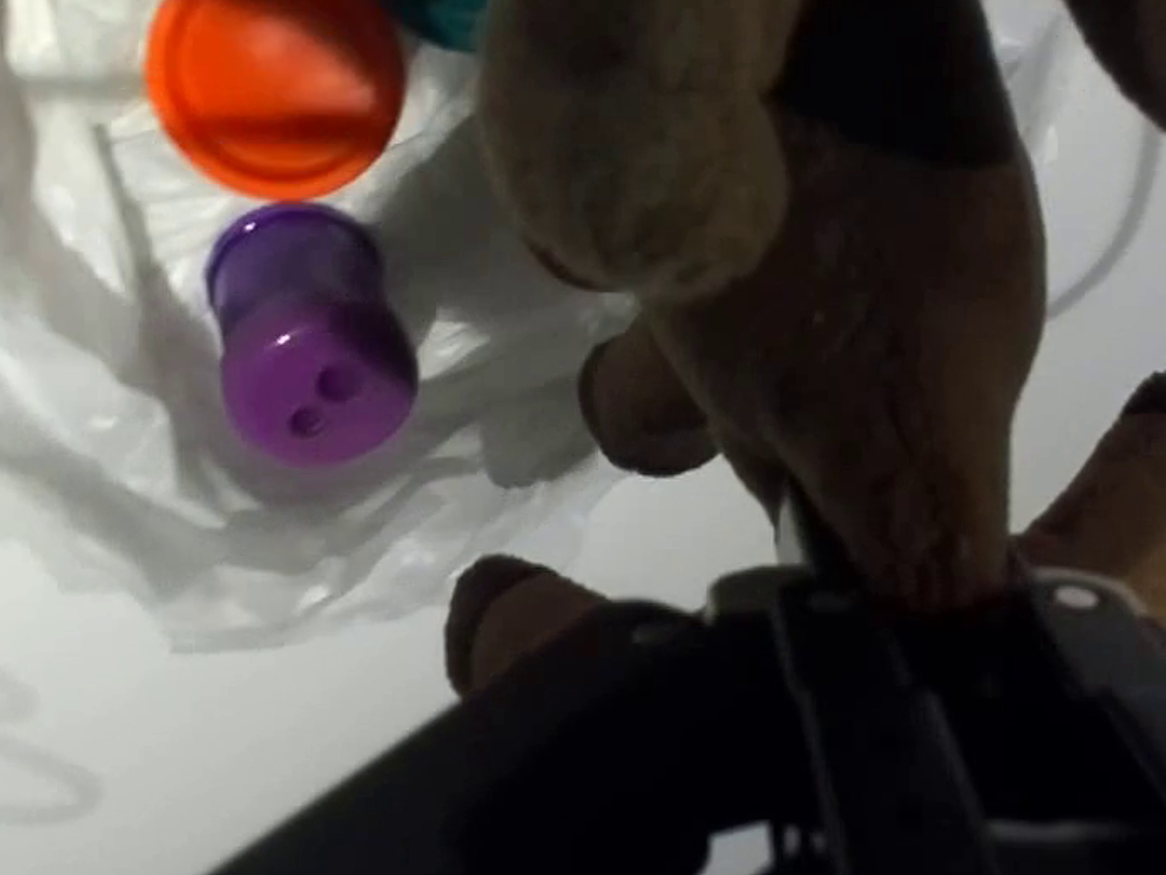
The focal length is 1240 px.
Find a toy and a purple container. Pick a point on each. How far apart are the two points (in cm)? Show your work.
Toy: at (806, 215), depth ≈ 13.5 cm
Purple container: at (318, 350), depth ≈ 28.5 cm
Difference across the image ≈ 9.5 cm
Depth difference = 28.5 − 13.5 = 15.0 cm
Total distance = √(difference across the image² + depth difference²) = √(9.5² + 15.0²) = 17.8 cm
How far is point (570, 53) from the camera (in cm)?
11.7
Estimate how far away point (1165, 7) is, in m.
0.116
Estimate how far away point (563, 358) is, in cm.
37.2
